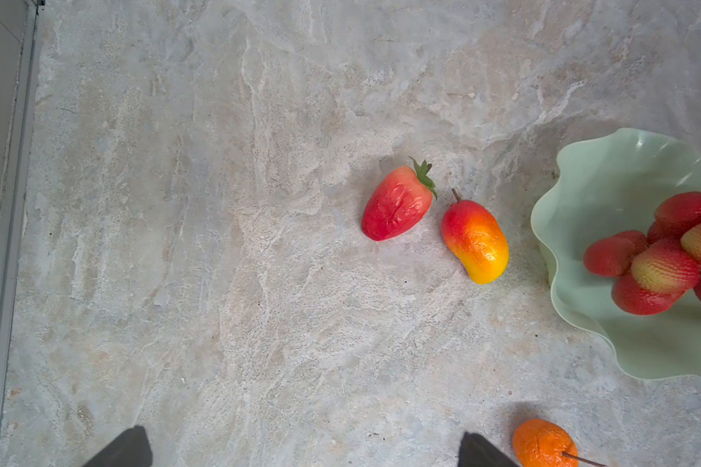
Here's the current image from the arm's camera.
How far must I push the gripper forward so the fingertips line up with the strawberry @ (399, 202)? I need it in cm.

24.6 centimeters

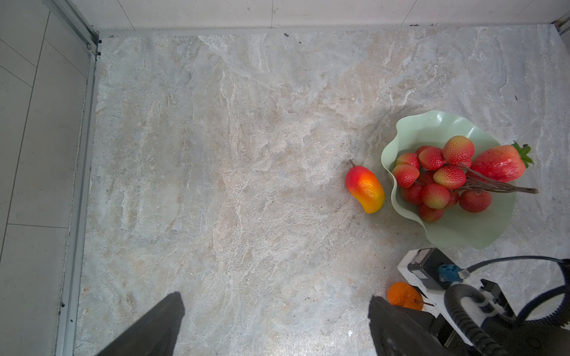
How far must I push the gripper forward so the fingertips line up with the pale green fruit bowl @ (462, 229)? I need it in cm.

22.1 centimeters

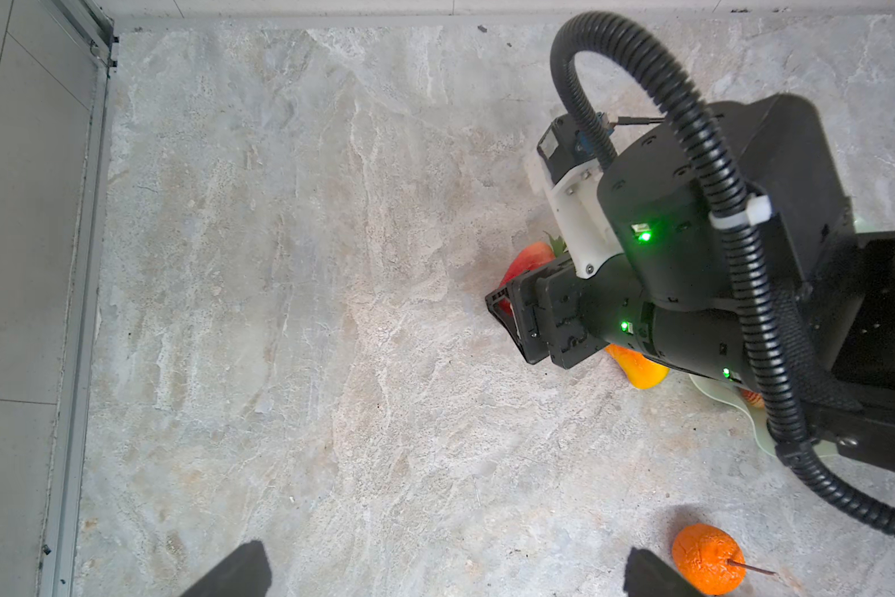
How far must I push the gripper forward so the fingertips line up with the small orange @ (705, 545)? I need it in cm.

14.1 centimeters

